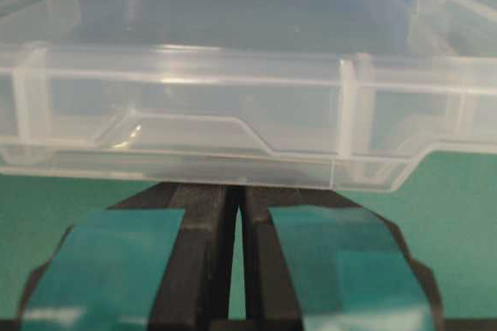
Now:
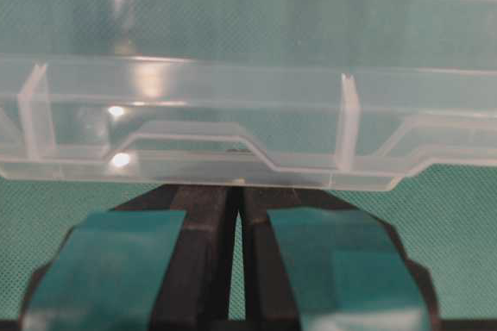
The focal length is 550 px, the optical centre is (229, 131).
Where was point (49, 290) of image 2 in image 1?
on the gripper
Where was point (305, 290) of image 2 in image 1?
on the gripper
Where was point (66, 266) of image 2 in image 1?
on the gripper
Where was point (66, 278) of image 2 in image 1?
on the gripper
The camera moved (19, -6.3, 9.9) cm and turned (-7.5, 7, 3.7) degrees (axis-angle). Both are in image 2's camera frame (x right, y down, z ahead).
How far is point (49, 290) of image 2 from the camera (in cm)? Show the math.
In image 1: it moves with the camera, so can't triangulate
Depth by eye: about 7.0 cm
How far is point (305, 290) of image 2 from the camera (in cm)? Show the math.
In image 1: it moves with the camera, so can't triangulate
Depth by eye: about 7.1 cm
